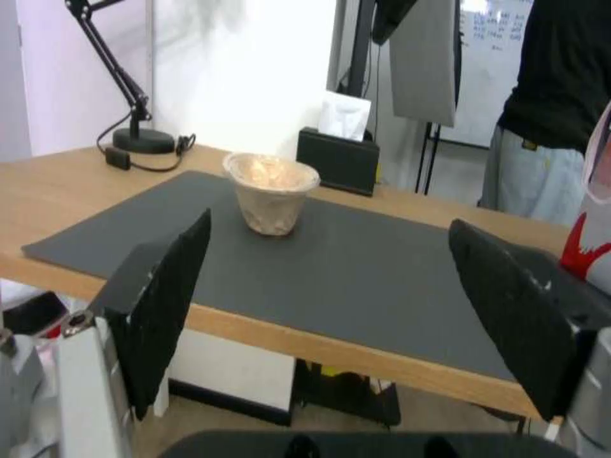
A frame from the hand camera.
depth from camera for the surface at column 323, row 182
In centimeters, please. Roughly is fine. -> About 77 centimeters.
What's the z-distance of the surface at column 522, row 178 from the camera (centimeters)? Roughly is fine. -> About 122 centimeters.
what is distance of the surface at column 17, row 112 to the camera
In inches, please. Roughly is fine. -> About 37 inches.
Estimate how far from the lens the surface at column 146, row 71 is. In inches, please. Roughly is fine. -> About 36 inches.
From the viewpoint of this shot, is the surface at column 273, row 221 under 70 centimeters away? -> Yes.
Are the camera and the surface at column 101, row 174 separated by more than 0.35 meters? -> Yes.
